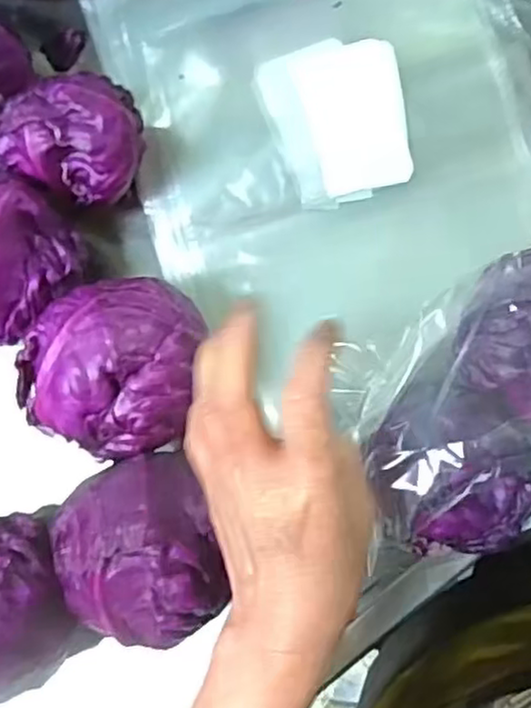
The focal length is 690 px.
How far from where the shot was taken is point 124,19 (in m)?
0.504

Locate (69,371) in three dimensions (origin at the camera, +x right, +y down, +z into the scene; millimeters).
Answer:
(-103, 9, 375)

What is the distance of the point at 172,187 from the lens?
477 millimetres

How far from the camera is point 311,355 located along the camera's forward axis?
0.275 metres

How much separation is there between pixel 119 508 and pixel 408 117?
311 millimetres

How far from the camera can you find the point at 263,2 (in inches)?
19.43

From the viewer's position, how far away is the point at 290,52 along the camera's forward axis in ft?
1.567

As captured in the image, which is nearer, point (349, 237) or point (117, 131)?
point (117, 131)

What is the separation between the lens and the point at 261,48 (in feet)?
1.580

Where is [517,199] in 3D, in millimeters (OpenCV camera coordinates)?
(172, -105, 460)

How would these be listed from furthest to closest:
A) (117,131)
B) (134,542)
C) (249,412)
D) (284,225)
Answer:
(284,225), (117,131), (134,542), (249,412)

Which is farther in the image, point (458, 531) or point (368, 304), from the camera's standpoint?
point (368, 304)

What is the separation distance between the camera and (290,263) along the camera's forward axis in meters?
0.474

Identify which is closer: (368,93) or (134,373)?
(134,373)

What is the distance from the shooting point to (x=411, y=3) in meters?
0.465

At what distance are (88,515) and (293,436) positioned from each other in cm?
14.7

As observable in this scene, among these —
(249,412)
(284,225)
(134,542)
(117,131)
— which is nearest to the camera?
(249,412)

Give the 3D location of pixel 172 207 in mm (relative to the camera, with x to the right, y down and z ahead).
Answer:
(-63, -99, 476)

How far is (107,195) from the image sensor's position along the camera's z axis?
0.453m

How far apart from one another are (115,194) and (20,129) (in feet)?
0.225

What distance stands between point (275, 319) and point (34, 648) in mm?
244

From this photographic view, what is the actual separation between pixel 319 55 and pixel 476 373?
251mm

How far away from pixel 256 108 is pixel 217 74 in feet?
0.126
